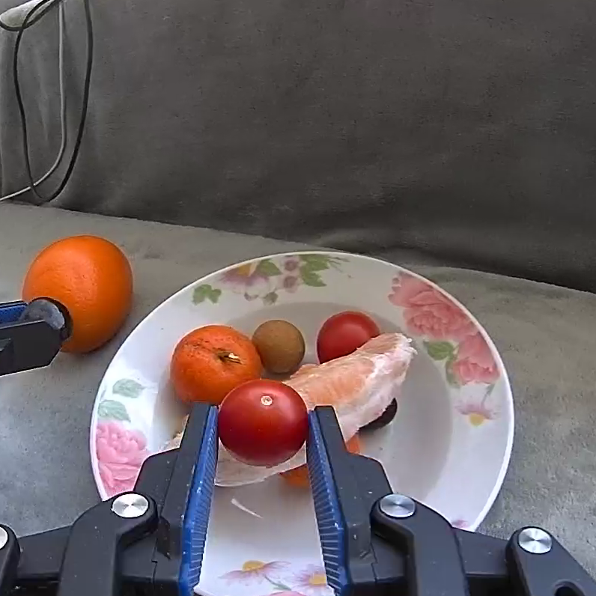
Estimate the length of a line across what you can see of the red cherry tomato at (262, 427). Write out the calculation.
Real size ≈ 2.3 cm
Edge pixels: (262, 379), (262, 466)
Apparent size = 466 - 379 = 87 px
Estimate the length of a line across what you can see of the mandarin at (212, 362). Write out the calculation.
Real size ≈ 4.2 cm
Edge pixels: (172, 387), (251, 339)
Apparent size = √((251 - 172)² + (387 - 339)²) = 92 px
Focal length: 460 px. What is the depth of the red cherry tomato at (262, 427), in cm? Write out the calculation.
Distance = focal length · real size / apparent size = 460 · 2.3 / 87 = 12.2 cm
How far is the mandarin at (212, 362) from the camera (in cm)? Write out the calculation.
Distance = focal length · real size / apparent size = 460 · 4.2 / 92 = 21.0 cm
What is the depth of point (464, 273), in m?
0.258
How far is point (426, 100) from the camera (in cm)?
22.5
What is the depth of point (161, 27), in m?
0.254
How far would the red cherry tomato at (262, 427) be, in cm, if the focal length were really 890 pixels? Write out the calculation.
Distance = focal length · real size / apparent size = 890 · 2.3 / 87 = 23.5 cm
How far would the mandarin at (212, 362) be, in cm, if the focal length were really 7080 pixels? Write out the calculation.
Distance = focal length · real size / apparent size = 7080 · 4.2 / 92 = 323.2 cm
